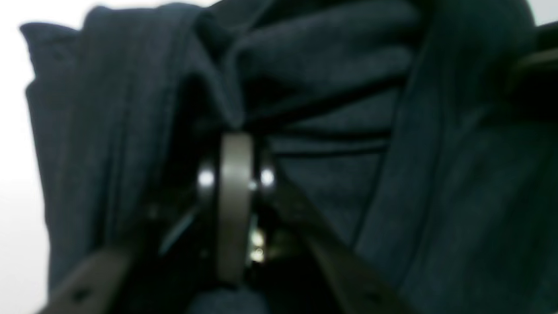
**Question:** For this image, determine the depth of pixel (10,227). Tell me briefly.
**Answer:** Approximately 93 mm.

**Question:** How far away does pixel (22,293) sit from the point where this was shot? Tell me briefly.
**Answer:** Depth: 92 mm.

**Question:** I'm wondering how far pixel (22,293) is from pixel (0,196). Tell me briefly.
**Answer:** Roughly 29 mm in a straight line.

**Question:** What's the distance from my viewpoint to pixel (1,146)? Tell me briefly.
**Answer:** Around 94 mm.

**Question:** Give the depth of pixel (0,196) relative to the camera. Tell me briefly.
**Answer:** Maybe 93 mm.

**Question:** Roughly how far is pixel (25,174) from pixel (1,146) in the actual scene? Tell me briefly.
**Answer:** ~10 mm

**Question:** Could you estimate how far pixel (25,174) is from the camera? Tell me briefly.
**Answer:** Estimated at 96 mm.

